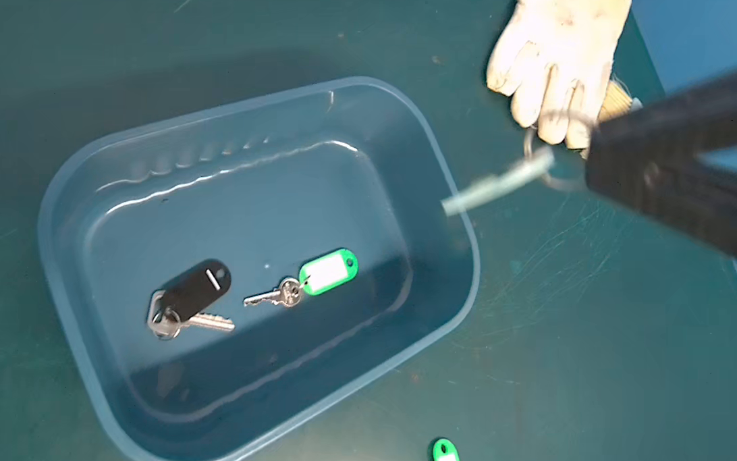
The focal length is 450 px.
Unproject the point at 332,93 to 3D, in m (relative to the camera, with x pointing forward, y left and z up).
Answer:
(0.289, 0.025, 0.083)

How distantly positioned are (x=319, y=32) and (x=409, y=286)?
202 millimetres

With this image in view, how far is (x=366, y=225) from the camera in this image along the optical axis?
0.345 metres

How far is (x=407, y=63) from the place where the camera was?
397mm

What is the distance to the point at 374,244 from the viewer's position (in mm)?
345

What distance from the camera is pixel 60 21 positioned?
0.865 ft

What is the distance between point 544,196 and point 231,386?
32.6 centimetres

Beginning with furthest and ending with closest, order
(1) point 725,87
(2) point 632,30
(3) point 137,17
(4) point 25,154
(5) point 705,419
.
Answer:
(2) point 632,30 → (5) point 705,419 → (3) point 137,17 → (4) point 25,154 → (1) point 725,87

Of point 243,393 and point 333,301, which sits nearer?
point 243,393

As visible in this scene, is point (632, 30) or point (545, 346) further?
point (632, 30)

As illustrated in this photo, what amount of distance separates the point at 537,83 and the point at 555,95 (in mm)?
23

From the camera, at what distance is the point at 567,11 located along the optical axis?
0.497 m

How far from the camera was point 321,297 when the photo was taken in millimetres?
318

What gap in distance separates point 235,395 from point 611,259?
0.384m

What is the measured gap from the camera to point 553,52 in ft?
1.563

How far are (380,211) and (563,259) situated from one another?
0.197 meters

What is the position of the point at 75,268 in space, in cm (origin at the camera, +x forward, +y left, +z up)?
(23.9, 16.7, -2.0)

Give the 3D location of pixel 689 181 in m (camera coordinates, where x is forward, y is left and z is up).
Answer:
(0.112, -0.071, 0.011)

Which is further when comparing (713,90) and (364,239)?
(364,239)

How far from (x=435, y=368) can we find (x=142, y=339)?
21.1 centimetres

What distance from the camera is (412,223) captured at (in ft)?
1.129

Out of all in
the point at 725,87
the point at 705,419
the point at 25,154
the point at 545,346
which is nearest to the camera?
the point at 725,87

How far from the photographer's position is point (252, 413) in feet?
0.875
